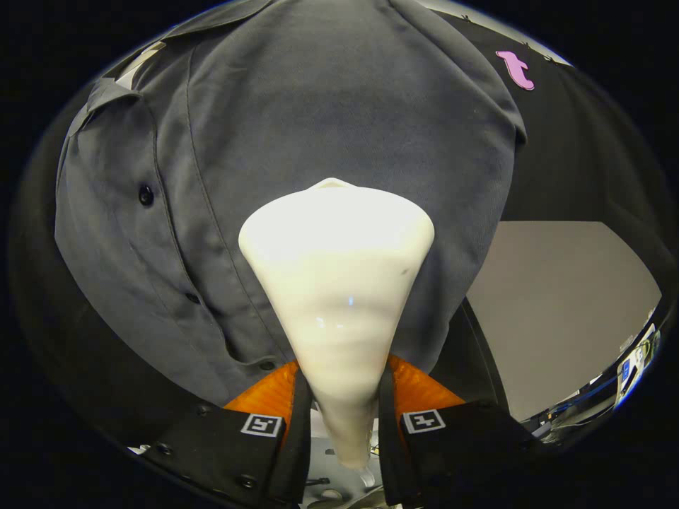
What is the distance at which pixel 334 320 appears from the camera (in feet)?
0.343

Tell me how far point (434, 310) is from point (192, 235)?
0.178m

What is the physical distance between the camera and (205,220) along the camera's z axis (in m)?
0.130

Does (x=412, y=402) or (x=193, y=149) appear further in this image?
(x=193, y=149)

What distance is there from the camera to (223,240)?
138mm

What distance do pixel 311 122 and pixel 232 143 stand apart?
0.046 meters

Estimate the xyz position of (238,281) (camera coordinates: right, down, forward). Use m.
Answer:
(-0.073, 0.021, 0.156)

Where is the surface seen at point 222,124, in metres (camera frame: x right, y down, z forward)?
(-0.066, -0.086, 0.099)

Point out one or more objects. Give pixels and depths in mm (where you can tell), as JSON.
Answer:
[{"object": "pale grey panel", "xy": [556, 304]}, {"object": "black booth wall", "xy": [578, 155]}, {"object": "garment steamer", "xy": [337, 283], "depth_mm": 106}, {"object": "dark grey shirt", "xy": [337, 120], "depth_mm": 101}]

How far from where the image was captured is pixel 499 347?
16.2 centimetres

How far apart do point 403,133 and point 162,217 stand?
0.165 meters

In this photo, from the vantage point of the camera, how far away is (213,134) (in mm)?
102

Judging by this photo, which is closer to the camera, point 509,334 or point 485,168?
point 485,168

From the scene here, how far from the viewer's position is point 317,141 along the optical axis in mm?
107

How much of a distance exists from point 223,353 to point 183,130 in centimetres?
23.2

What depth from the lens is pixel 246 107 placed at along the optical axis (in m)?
0.095

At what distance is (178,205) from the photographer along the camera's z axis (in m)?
0.124

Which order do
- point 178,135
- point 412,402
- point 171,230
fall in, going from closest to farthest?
point 412,402 → point 178,135 → point 171,230
